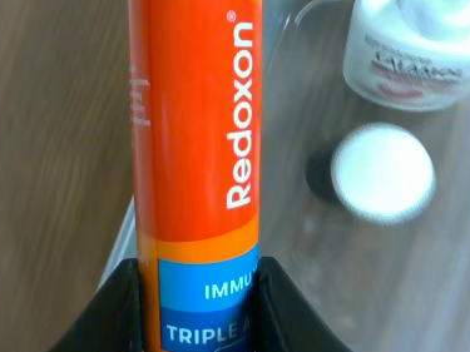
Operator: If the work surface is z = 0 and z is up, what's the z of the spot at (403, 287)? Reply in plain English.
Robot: Relative to the work surface, the height of the spot at (403, 287) is 0.0 cm.
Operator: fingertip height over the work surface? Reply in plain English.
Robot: The fingertips are 16.3 cm off the work surface.
